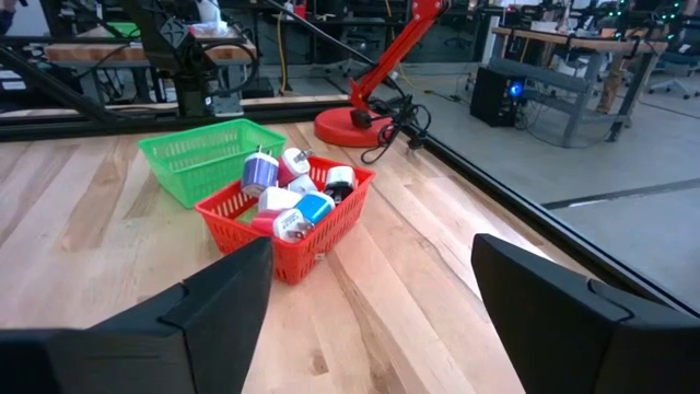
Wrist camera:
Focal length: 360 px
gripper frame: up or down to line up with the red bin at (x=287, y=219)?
down
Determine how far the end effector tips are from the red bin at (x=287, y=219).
18.5 cm
